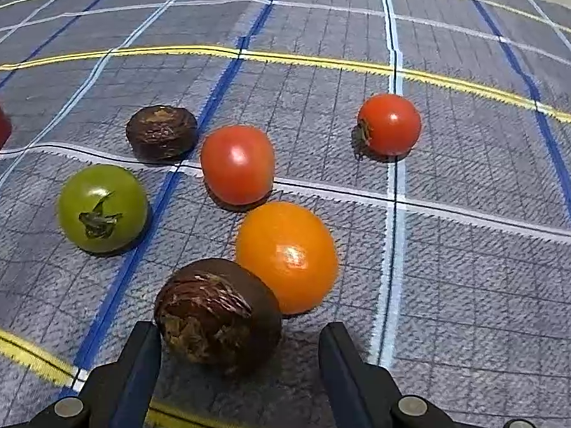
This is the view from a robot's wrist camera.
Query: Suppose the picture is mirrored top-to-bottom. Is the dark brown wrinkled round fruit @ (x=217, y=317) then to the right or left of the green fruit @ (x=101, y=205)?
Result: right
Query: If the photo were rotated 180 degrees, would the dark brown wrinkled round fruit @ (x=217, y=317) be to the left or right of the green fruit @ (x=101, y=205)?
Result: left
